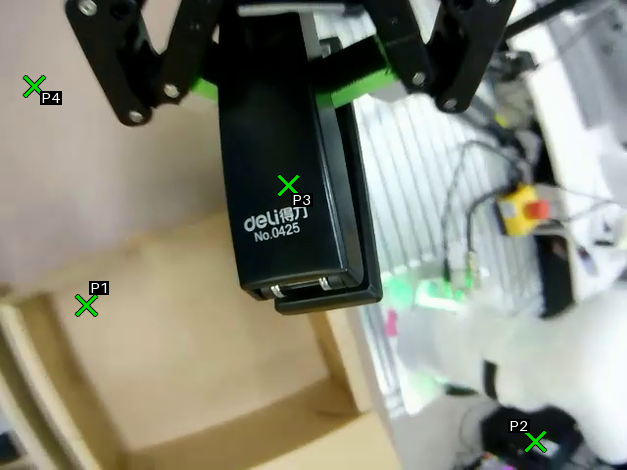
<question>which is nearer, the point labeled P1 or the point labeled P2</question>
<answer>Checking the point labeled P1 against the point labeled P2, the one with less depth is the point labeled P1.</answer>
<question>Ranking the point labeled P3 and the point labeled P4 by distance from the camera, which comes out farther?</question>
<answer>Seen from the camera, of the point labeled P3 and the point labeled P4 the further one is the point labeled P4.</answer>
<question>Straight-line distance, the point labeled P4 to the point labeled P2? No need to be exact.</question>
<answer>Measured point to point, the point labeled P4 and the point labeled P2 are 209 centimetres apart.</answer>
